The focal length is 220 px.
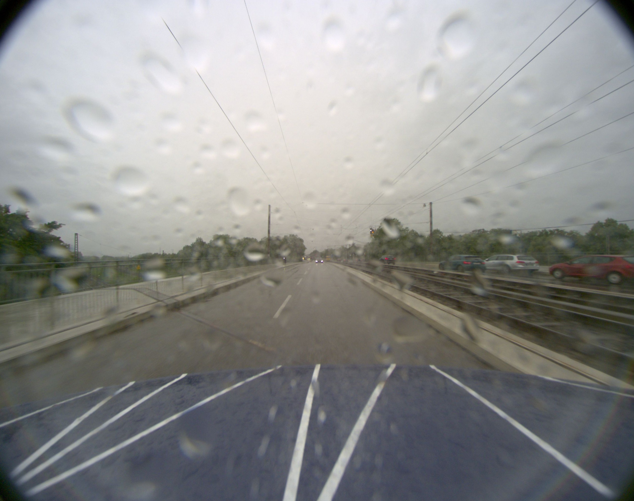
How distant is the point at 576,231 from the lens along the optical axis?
260 ft

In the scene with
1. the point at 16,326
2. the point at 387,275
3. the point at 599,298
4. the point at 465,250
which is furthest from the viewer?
the point at 465,250

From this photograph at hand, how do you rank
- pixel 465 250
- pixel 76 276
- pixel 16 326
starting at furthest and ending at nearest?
pixel 465 250, pixel 76 276, pixel 16 326

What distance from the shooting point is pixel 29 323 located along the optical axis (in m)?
5.22

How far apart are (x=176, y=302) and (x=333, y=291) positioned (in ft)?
18.8

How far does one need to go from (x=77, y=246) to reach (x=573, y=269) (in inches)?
2715

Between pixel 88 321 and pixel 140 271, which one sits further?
pixel 140 271

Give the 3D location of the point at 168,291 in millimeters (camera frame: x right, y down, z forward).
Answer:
(-6299, 1626, 9355)

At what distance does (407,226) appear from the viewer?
242 feet

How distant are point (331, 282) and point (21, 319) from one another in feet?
34.3

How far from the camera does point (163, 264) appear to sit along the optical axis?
12.8m

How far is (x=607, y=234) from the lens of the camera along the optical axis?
50.0 meters

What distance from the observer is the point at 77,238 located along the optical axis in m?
43.7

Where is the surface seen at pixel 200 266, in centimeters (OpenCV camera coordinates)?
(-899, 102, 1704)

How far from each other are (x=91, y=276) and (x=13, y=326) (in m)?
4.53

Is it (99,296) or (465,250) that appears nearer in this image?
(99,296)

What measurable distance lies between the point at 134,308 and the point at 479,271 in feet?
60.6

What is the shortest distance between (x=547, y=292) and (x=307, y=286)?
939 centimetres

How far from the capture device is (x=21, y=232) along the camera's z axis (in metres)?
20.9

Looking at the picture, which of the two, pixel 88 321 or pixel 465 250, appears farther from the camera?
pixel 465 250

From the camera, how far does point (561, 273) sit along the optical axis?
12966 millimetres

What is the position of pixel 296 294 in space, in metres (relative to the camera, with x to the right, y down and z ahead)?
(-0.90, 1.70, 9.12)

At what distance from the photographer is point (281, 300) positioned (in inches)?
313
